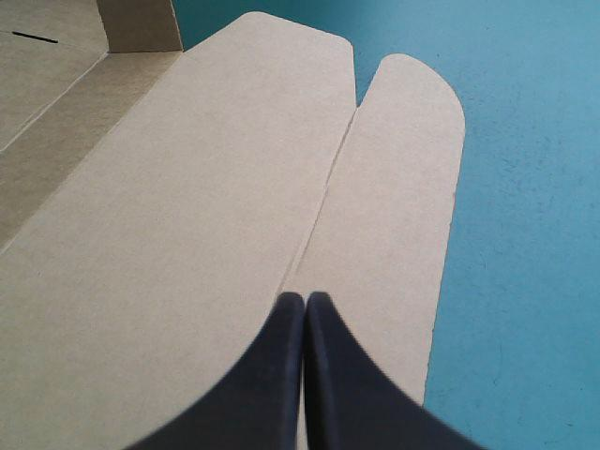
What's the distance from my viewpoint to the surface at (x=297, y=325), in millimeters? 99
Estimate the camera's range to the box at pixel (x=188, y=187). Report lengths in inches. 14.5
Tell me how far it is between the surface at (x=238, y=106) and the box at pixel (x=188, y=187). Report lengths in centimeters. 10.9
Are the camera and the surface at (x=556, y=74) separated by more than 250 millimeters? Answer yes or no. yes
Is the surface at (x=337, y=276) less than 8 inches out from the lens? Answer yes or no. no
